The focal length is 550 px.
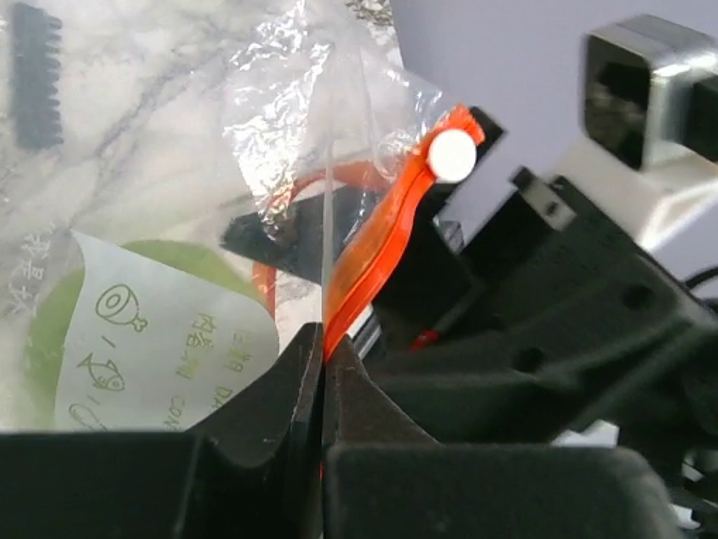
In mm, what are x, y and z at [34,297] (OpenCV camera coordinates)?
(-193, 16, 322)

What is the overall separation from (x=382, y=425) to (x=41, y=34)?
13.24 inches

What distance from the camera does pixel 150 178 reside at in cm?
38.2

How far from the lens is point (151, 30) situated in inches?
14.68

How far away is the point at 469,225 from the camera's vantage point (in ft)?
2.635

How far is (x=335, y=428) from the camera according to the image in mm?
81

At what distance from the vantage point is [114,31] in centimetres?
35.0

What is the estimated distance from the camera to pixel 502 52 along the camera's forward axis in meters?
0.628

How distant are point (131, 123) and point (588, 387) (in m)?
0.329

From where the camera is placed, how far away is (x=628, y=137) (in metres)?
0.195

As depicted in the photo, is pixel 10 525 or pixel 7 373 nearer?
pixel 10 525

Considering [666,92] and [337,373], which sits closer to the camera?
[337,373]

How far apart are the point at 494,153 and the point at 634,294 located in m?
0.583

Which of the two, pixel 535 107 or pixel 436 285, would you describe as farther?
pixel 535 107

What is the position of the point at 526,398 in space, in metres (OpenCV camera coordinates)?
(0.050, 0.038, 0.164)

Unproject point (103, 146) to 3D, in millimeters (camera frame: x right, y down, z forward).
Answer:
(-165, -80, 351)

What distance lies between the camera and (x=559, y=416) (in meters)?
0.159

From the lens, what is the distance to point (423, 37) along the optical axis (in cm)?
65.4

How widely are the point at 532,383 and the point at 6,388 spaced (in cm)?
29.9

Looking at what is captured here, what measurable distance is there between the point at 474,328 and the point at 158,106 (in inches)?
11.24

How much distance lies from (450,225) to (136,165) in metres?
0.520

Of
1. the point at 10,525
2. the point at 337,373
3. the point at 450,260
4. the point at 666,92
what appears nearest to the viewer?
the point at 10,525

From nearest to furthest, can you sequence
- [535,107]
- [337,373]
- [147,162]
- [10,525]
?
[10,525] → [337,373] → [147,162] → [535,107]
